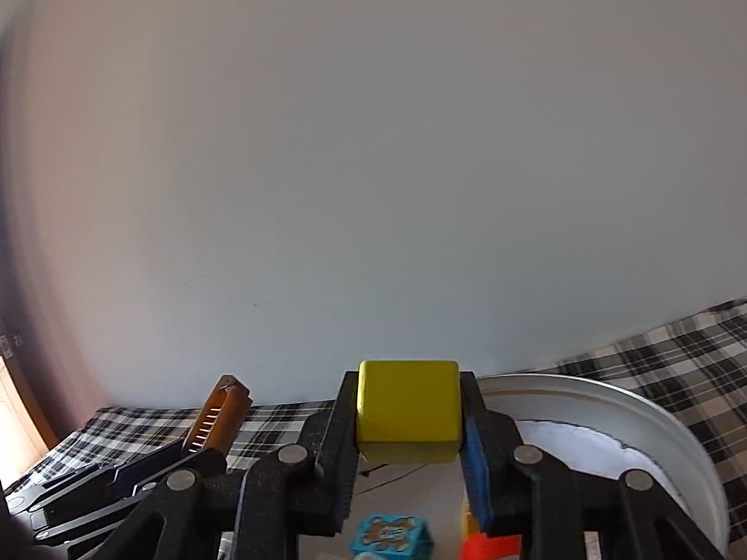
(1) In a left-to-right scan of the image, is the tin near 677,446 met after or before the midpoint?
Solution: after
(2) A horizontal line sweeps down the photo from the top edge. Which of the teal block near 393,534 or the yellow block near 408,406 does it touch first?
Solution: the yellow block
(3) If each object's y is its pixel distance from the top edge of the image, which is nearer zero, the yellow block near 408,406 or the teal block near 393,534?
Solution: the yellow block
